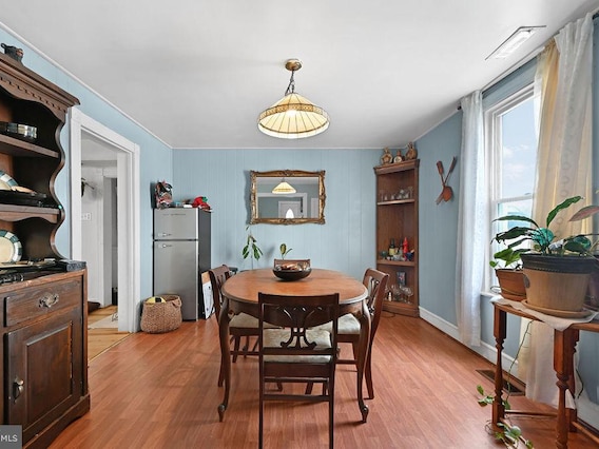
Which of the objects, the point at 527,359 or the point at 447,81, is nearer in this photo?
the point at 527,359

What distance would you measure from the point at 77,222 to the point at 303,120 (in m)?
1.98

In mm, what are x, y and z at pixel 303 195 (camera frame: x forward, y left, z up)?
(4397, -43, 437)

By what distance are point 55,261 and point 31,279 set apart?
29 cm

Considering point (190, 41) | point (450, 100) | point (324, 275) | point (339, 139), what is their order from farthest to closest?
1. point (339, 139)
2. point (450, 100)
3. point (324, 275)
4. point (190, 41)

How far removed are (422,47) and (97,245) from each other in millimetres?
4915

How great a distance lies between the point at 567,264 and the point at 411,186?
3.02 metres

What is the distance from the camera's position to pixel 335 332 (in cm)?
151

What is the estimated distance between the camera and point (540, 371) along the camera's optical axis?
1899 millimetres

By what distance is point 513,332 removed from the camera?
2401 mm

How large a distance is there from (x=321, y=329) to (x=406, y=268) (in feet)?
8.82

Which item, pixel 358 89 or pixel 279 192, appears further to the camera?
pixel 279 192

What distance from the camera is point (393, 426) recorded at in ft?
5.80

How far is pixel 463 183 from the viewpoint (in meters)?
2.89

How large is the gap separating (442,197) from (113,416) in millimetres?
3566

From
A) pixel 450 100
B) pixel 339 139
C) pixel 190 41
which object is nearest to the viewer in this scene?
pixel 190 41

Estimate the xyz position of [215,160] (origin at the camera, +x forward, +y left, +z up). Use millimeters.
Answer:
(4356, 1281, 966)

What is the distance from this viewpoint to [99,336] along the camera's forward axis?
123 inches

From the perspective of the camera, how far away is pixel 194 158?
171 inches

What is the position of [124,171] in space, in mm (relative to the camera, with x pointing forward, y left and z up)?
(3250, 2010, 611)

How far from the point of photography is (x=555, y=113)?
1923 mm

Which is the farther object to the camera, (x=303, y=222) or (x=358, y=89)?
(x=303, y=222)

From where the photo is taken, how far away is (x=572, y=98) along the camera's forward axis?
1.82m
